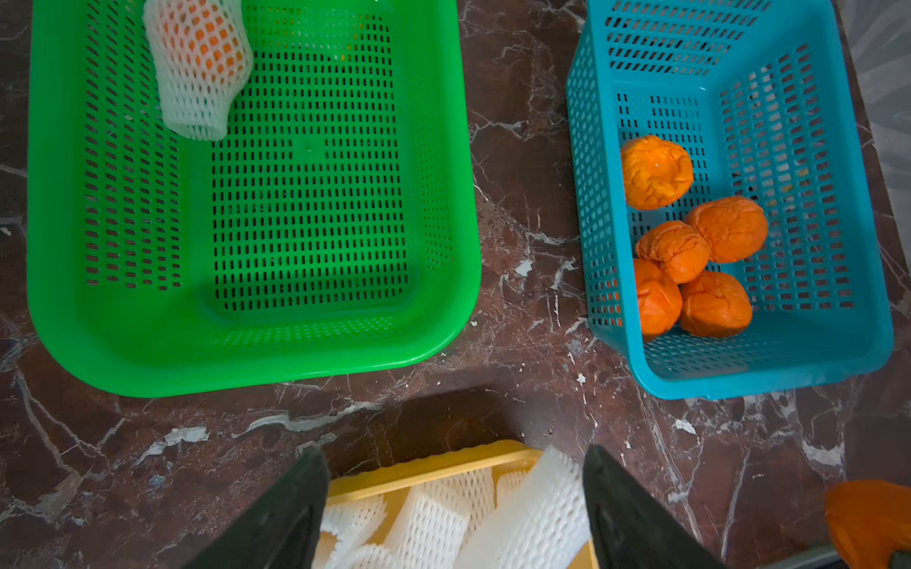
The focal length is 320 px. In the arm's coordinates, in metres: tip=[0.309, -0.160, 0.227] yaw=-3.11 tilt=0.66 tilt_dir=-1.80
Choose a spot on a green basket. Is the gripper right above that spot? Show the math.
Green basket: pixel (246, 354)
Spot straight below the gripper: (409, 378)
Gap right in the image ≈ -0.111 m
Gap up in the image ≈ 0.026 m
Image right, in the arm's axes = (cos(yaw), sin(yaw)) = (cos(-3.11), sin(-3.11)) = (-1.000, -0.032)
Image up, in the arm's axes = (-sin(yaw), cos(yaw)) = (0.032, -1.000)
Move = gap right × image right + gap up × image up = -0.111 × (-1.000, -0.032) + 0.026 × (0.032, -1.000) = (0.112, -0.022) m
New position = tip + move = (0.309, -0.160) + (0.112, -0.022) = (0.421, -0.182) m
Length of the move = √(0.112² + (-0.022)²) = 0.114 m
Lined up (within 0.02 m)? 0.114 ≥ 0.02, so no
